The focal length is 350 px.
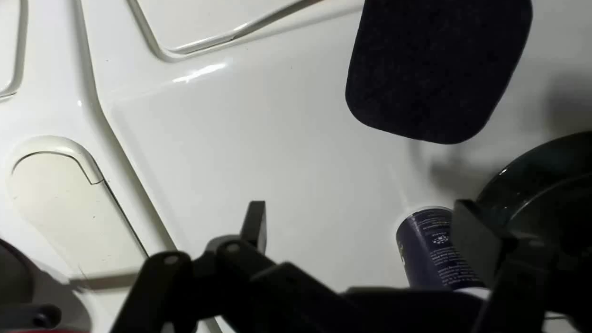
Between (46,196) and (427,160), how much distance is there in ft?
1.558

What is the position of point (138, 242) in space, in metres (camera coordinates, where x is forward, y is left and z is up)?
(0.480, 0.218, -0.105)

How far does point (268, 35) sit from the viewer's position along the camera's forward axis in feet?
1.174

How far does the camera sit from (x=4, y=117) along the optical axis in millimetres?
403

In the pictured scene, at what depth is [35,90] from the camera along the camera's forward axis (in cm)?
39.0

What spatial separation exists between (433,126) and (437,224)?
0.369ft

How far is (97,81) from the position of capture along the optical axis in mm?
388

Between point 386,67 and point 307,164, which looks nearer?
point 386,67

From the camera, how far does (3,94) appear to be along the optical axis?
39.3cm

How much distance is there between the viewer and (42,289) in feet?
1.757

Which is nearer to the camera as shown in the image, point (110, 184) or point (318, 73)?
point (318, 73)

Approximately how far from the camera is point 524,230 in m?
0.390

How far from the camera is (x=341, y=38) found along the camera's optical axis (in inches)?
13.80

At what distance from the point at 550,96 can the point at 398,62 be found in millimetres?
162

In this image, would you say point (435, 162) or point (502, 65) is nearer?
point (502, 65)

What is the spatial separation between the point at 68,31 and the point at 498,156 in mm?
485

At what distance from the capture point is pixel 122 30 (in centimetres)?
36.5

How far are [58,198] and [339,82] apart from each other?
0.380m

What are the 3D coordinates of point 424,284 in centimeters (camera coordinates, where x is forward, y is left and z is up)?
(34.6, -12.8, -11.8)

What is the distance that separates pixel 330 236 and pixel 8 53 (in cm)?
41.9

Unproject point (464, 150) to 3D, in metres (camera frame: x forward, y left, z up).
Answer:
(0.392, -0.190, 0.018)
